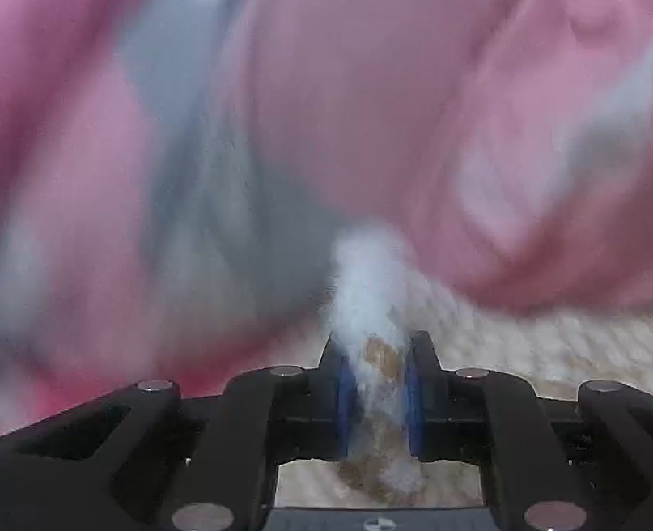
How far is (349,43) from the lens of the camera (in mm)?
306

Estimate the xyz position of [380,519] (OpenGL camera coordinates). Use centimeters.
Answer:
(0.6, -2.9, -6.4)

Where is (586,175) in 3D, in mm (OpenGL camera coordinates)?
(116, 39, -253)

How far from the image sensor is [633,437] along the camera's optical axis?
0.070m

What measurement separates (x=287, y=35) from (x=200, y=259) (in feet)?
0.462

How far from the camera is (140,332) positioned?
40.5 centimetres

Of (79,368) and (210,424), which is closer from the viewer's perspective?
(210,424)

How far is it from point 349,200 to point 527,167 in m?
0.105

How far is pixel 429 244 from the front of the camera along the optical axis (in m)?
0.332

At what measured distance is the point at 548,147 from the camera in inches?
10.62

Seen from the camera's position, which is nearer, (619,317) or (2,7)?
(619,317)

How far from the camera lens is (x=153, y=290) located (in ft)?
1.252

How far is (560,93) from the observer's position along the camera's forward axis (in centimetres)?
29.0

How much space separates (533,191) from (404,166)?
82mm

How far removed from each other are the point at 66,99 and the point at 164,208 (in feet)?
0.412

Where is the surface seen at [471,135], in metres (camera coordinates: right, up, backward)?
(0.078, 0.069, -0.316)

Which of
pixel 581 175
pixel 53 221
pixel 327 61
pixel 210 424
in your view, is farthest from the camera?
pixel 53 221

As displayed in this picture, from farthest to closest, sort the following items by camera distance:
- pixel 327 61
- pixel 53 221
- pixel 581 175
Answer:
pixel 53 221, pixel 327 61, pixel 581 175

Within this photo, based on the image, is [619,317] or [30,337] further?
[30,337]

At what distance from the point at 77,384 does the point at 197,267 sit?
20.6 cm

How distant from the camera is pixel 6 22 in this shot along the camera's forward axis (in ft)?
1.187

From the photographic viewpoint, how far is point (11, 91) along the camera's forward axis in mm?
386

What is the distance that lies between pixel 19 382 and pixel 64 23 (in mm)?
339
